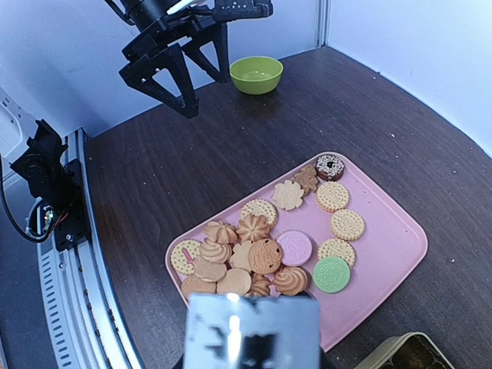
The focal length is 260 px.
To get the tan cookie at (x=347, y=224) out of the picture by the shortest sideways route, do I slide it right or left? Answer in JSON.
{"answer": "right"}
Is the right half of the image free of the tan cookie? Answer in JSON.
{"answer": "no"}
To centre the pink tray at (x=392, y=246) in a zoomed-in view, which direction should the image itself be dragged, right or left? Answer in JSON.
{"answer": "left"}
